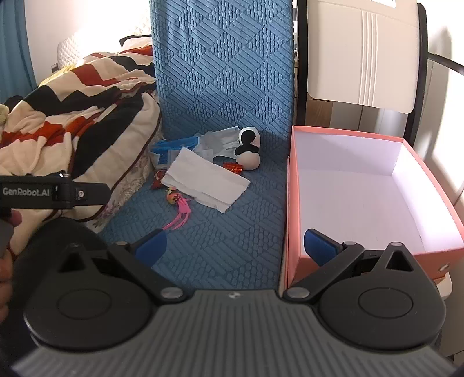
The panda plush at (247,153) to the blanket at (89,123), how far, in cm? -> Around 41.4 cm.
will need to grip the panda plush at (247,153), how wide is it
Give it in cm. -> Around 5.5 cm.
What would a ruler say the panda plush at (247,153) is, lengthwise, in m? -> Around 0.104 m.
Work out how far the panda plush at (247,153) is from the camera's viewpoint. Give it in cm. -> Around 51.8 cm.
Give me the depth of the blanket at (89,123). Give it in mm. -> Around 438 mm.
